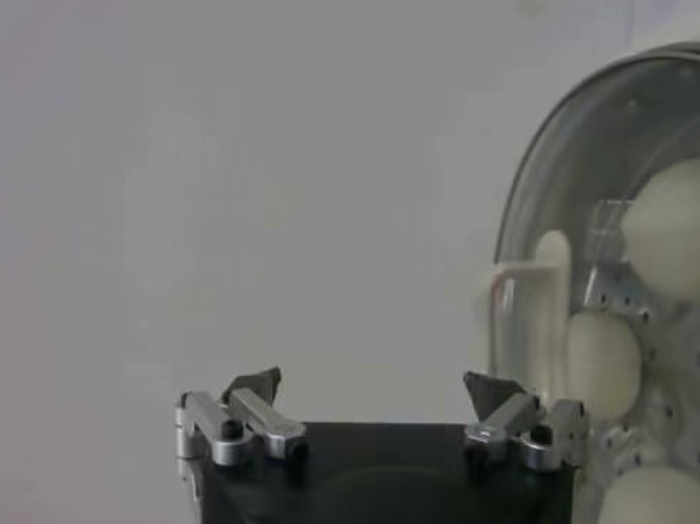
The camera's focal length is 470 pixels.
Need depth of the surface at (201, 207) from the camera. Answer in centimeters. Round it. Around 55 centimeters.
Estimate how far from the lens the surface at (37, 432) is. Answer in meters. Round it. Around 0.54 meters.
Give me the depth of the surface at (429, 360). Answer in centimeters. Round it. Around 57 centimeters.
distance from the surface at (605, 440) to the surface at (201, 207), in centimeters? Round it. Around 46 centimeters.
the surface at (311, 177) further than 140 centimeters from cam No.
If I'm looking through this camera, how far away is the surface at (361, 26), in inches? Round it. Around 22 inches.
